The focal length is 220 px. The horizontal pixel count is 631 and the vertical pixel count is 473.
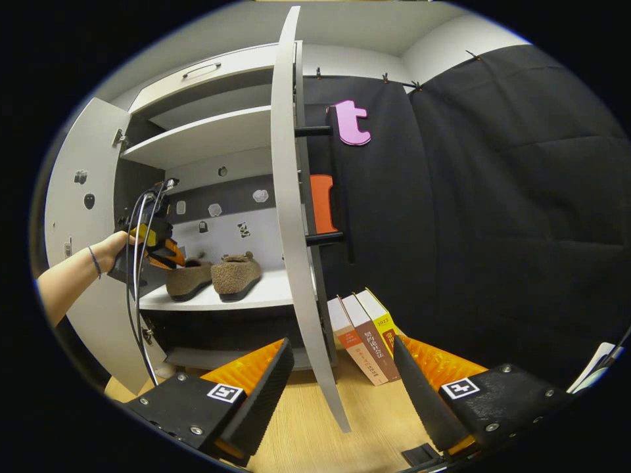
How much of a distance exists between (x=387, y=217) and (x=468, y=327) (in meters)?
0.717

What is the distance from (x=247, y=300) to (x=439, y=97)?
1344 mm

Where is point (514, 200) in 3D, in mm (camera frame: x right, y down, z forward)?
(737, -164, 510)

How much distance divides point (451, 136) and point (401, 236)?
0.629 metres

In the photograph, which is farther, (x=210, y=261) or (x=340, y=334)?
(x=210, y=261)

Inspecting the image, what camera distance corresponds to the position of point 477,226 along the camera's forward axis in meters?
0.687

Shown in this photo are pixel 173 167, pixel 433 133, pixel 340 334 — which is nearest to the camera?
pixel 340 334

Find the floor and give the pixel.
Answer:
[335, 435]

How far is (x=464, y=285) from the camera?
745 mm

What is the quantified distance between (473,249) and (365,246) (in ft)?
1.589

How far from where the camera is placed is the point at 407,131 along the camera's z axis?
35.42 inches

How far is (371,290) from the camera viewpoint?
2.941 feet

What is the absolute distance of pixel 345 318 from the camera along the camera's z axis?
17.13 inches

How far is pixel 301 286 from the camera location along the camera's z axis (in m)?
0.132

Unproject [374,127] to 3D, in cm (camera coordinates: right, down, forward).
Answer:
(28.0, -62.6, 89.3)

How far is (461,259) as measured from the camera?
76.6cm

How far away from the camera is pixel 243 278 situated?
44.6 cm

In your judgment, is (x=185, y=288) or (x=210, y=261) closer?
(x=185, y=288)
